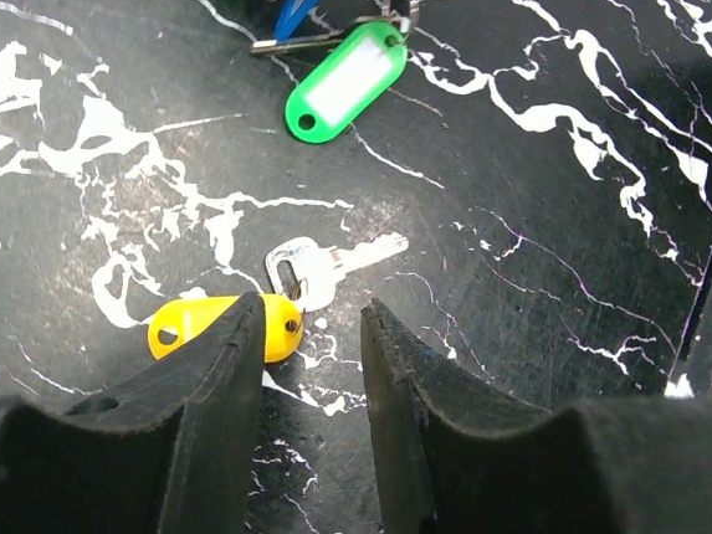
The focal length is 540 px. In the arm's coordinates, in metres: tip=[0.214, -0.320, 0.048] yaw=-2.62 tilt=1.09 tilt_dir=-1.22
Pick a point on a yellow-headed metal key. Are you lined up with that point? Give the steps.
Yellow-headed metal key: at (184, 317)
Spot straight below the gripper: (286, 310)
Gap right in the image ≈ -0.032 m
Gap up in the image ≈ -0.003 m
Image right, in the arm's axes = (cos(yaw), sin(yaw)) = (cos(-2.62), sin(-2.62)) = (-0.867, -0.498)
Image up, in the arm's axes = (-sin(yaw), cos(yaw)) = (0.498, -0.867)
Move = gap right * image right + gap up * image up = -0.032 * (-0.867, -0.498) + (-0.003) * (0.498, -0.867) = (0.026, 0.019) m
New position = tip + move = (0.214, -0.320) + (0.026, 0.019) = (0.240, -0.301) m
Distance to move = sqrt(0.026^2 + 0.019^2) = 0.032 m
Lined up (within 0.02 m)? 0.032 >= 0.02, so no
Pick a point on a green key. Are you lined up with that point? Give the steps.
Green key: at (357, 73)
Spot straight below the gripper: (286, 310)
Gap right in the image ≈ 0.020 m
Gap up in the image ≈ 0.079 m
Image right, in the arm's axes = (cos(yaw), sin(yaw)) = (cos(-2.62), sin(-2.62)) = (-0.867, -0.498)
Image up, in the arm's axes = (-sin(yaw), cos(yaw)) = (0.498, -0.867)
Move = gap right * image right + gap up * image up = 0.020 * (-0.867, -0.498) + 0.079 * (0.498, -0.867) = (0.022, -0.078) m
New position = tip + move = (0.214, -0.320) + (0.022, -0.078) = (0.236, -0.398) m
Distance to move = sqrt(0.022^2 + (-0.078)^2) = 0.081 m
Lined up (within 0.02 m)? 0.081 >= 0.02, so no
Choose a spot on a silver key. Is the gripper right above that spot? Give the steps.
Silver key: at (323, 266)
Spot straight below the gripper: (286, 310)
Gap right in the image ≈ 0.015 m
Gap up in the image ≈ 0.017 m
Image right, in the arm's axes = (cos(yaw), sin(yaw)) = (cos(-2.62), sin(-2.62)) = (-0.867, -0.498)
Image up, in the arm's axes = (-sin(yaw), cos(yaw)) = (0.498, -0.867)
Move = gap right * image right + gap up * image up = 0.015 * (-0.867, -0.498) + 0.017 * (0.498, -0.867) = (-0.005, -0.022) m
New position = tip + move = (0.214, -0.320) + (-0.005, -0.022) = (0.209, -0.342) m
Distance to move = sqrt((-0.005)^2 + (-0.022)^2) = 0.023 m
Lined up (within 0.02 m)? 0.023 >= 0.02, so no
